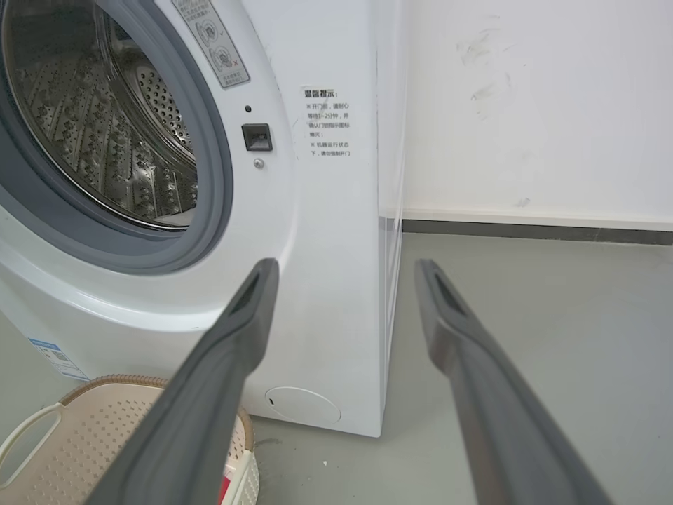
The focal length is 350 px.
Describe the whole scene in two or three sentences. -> A white front-loading washing machine with its door open and a metal drum visible stands on a gray floor near a white wall. A light-colored perforated basket with a handle sits on the floor at the lower left. Two gray gripper fingers reach into the view from the bottom.
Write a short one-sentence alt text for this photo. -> An open gripper faces a white front-loading washing machine with a laundry basket on the floor nearby.
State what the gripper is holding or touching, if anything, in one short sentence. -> The gripper is open and isn't holding anything.
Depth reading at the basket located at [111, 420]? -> ~52.8 cm
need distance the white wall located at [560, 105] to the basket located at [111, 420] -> ~102.8 cm
